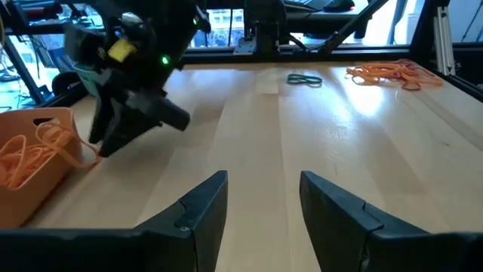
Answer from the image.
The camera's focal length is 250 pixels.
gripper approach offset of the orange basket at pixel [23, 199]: 0.09 m.
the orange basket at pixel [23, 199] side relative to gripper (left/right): Left.
